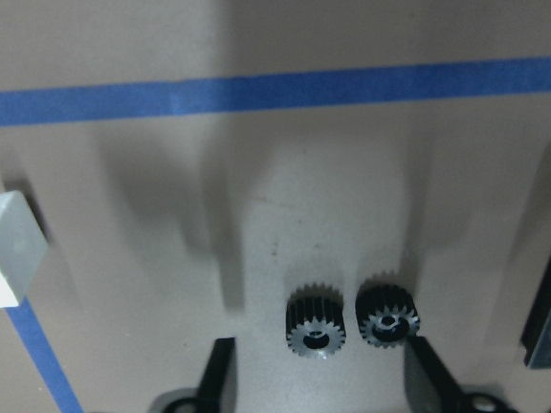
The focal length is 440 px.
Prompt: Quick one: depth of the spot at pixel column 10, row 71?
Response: About 11.8 cm.

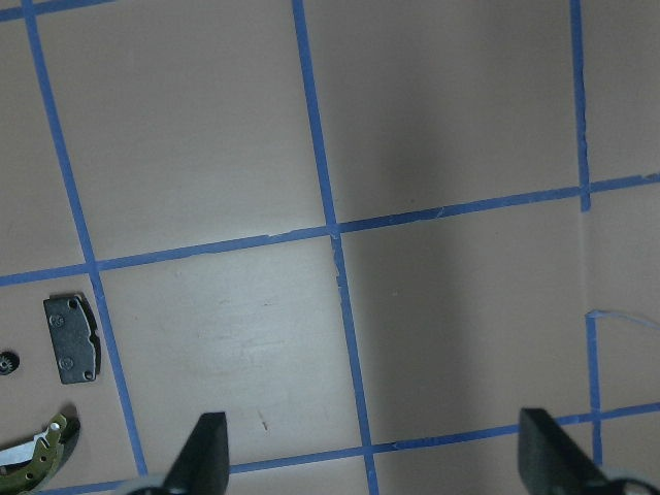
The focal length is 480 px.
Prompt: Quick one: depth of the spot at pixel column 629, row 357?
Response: About 48.5 cm.

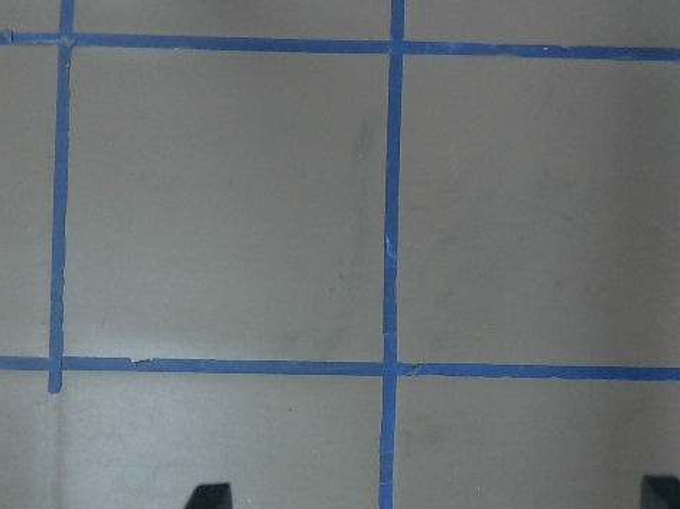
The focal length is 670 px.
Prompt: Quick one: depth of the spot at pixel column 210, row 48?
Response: About 49.8 cm.

